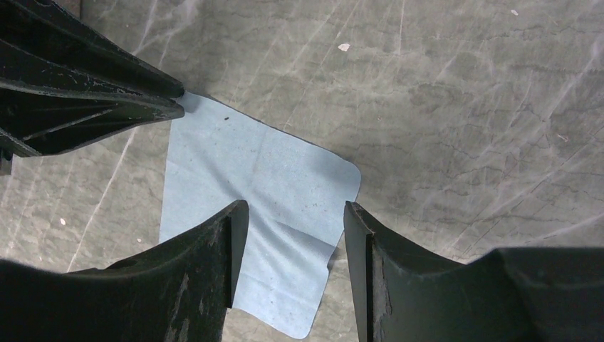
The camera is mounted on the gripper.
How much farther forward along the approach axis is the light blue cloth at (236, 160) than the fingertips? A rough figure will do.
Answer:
~5 cm
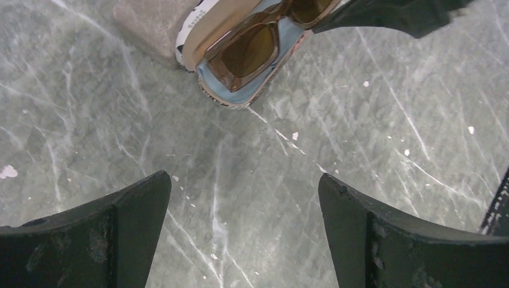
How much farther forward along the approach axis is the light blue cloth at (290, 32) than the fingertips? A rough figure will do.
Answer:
~15 cm
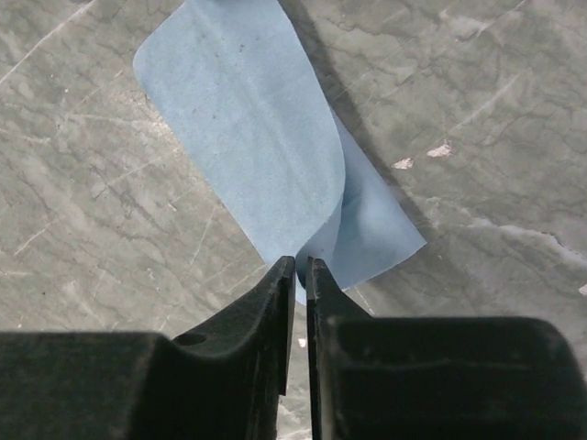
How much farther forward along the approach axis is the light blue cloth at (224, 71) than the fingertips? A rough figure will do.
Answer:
~7 cm
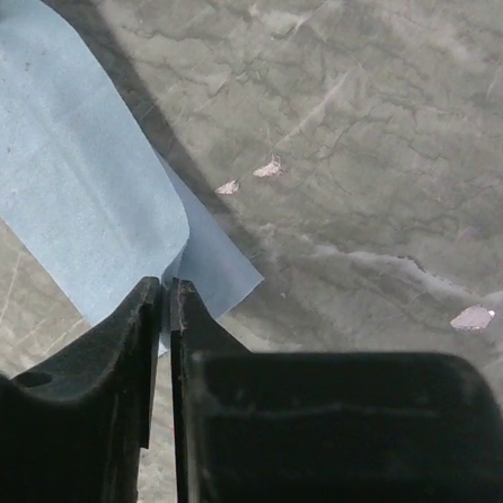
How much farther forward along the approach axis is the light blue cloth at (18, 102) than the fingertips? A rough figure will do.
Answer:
~7 cm
